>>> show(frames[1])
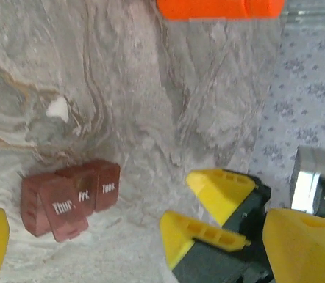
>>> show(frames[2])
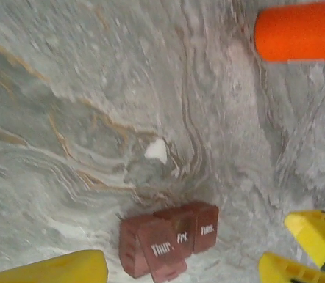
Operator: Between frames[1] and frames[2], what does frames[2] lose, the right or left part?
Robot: right
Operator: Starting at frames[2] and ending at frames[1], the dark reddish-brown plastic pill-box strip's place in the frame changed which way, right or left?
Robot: left
